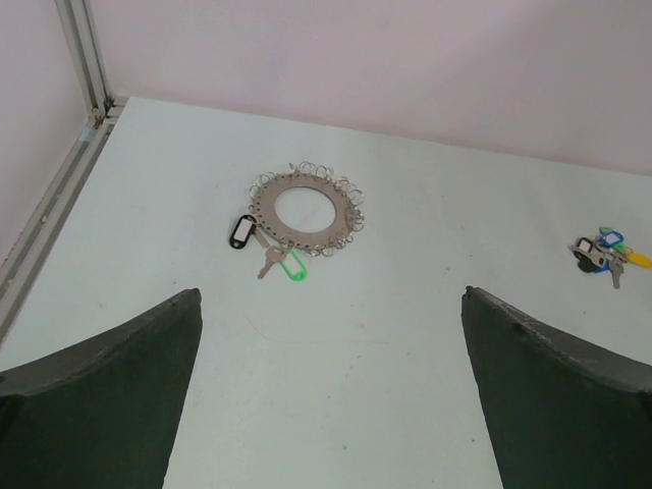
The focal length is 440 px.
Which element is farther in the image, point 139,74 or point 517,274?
point 139,74

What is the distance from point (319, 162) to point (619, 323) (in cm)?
47.9

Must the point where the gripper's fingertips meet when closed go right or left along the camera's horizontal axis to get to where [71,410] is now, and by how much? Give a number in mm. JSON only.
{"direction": "left", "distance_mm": 46}

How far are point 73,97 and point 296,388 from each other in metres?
0.542

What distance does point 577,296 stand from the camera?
1.948 feet

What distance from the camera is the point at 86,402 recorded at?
8.1 centimetres

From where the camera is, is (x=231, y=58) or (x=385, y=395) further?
(x=231, y=58)

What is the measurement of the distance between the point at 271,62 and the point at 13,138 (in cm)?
35.3

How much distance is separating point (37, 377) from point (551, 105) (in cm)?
80.2

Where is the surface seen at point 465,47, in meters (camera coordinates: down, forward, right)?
(-0.291, 0.638, 0.205)

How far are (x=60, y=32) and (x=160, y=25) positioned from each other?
5.09 inches

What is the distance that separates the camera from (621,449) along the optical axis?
6.6 centimetres

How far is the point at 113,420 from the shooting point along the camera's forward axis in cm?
9.0

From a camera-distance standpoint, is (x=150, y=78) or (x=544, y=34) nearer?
(x=544, y=34)

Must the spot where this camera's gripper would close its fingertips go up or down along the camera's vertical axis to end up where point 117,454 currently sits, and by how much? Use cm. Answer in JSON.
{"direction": "down", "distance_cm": 2.5}

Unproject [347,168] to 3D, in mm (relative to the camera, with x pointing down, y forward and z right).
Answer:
(-117, 678, 34)

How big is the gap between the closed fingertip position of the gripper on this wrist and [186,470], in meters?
0.327

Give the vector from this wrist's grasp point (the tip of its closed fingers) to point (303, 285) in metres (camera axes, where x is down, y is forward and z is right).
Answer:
(0.031, 0.383, -0.030)

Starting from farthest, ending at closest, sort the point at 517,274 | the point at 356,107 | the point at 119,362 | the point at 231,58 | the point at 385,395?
the point at 356,107
the point at 231,58
the point at 517,274
the point at 385,395
the point at 119,362

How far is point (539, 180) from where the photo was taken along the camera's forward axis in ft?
2.442

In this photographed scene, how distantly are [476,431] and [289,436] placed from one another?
19.6cm

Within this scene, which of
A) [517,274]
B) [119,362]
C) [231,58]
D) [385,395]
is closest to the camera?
[119,362]

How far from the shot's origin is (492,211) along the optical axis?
67.4 centimetres

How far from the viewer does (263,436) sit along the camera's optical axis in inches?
16.46

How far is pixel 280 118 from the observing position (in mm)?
725

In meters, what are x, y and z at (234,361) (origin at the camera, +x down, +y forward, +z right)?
(0.122, 0.459, -0.095)

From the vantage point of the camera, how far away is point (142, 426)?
0.103 metres
